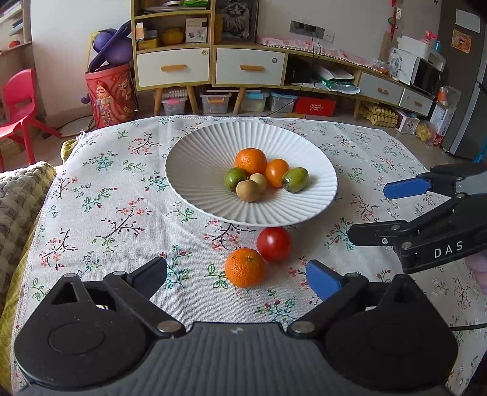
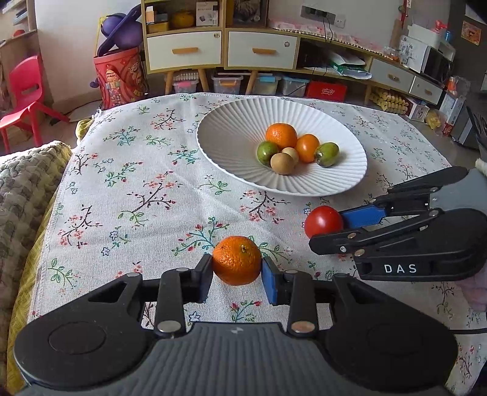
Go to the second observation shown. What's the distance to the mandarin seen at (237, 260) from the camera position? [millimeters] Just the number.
141
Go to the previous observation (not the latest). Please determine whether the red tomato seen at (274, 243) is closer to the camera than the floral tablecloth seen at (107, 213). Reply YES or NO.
YES
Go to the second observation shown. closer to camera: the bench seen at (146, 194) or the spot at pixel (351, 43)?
bench seen at (146, 194)
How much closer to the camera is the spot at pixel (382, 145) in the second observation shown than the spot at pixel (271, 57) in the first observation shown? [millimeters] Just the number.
613
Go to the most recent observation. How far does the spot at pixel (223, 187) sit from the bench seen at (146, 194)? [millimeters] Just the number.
85
